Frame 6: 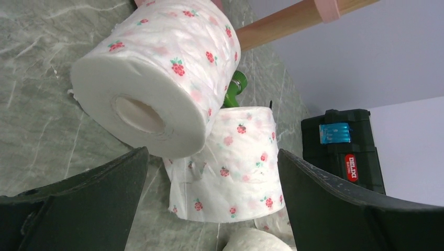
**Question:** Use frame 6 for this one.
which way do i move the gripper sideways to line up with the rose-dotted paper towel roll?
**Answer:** left

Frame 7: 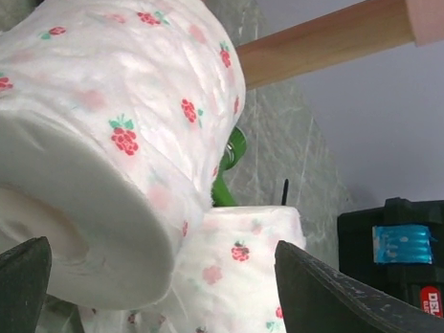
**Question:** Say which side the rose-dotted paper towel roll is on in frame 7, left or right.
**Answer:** left

